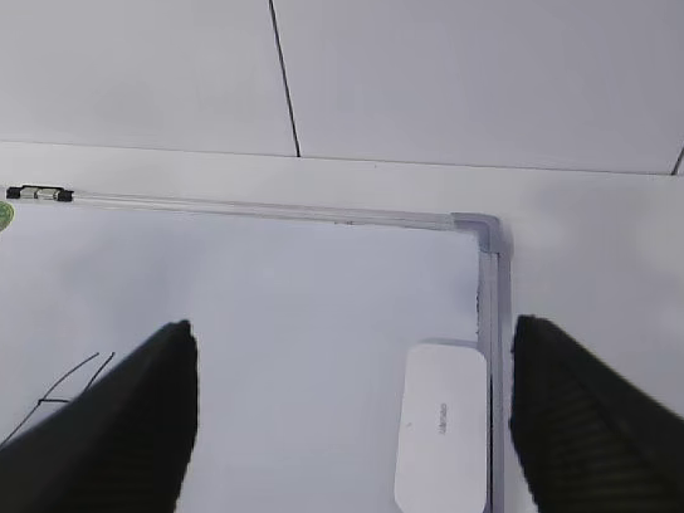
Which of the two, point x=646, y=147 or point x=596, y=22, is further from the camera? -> Point x=646, y=147.
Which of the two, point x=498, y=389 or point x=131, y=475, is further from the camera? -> Point x=498, y=389.
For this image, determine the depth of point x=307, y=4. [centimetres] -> 55.4 cm.
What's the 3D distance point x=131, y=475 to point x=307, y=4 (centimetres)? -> 53.2 cm.
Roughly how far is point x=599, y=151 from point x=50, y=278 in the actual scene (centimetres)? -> 55.9 cm.
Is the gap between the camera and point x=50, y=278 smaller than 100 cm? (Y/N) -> Y.
